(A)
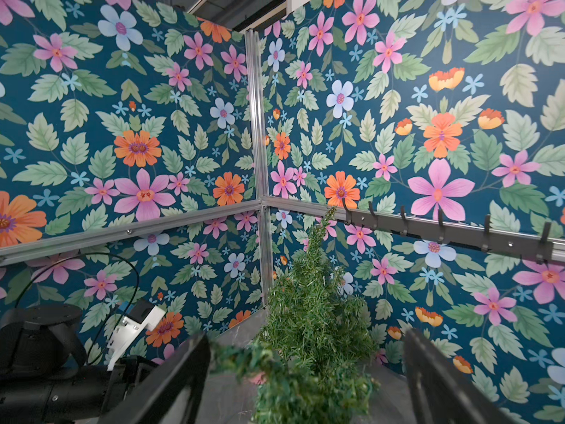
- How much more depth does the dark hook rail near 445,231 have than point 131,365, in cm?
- 11.0 cm
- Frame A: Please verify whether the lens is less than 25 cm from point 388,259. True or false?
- False
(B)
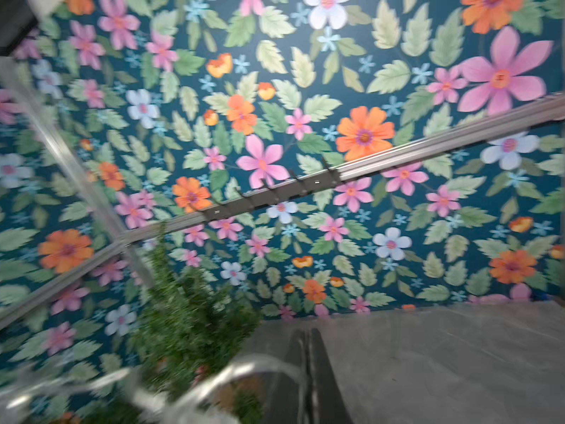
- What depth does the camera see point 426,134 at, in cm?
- 43.2 cm
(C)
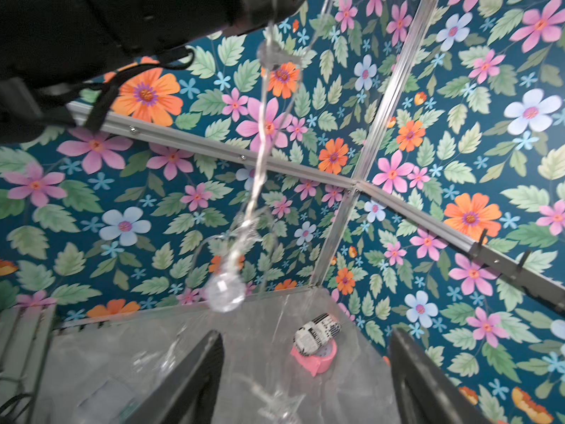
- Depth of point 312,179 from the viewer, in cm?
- 70.9 cm
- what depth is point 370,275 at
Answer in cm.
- 76.9 cm
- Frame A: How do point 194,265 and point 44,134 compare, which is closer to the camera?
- Point 44,134
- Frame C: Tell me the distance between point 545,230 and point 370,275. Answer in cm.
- 43.7 cm
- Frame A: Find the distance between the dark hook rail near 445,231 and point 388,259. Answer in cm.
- 17.6 cm
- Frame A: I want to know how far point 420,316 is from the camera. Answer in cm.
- 58.2 cm
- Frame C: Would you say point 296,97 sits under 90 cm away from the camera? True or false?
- True
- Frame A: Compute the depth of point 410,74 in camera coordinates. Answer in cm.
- 48.6 cm
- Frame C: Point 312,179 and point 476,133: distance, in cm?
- 42.4 cm
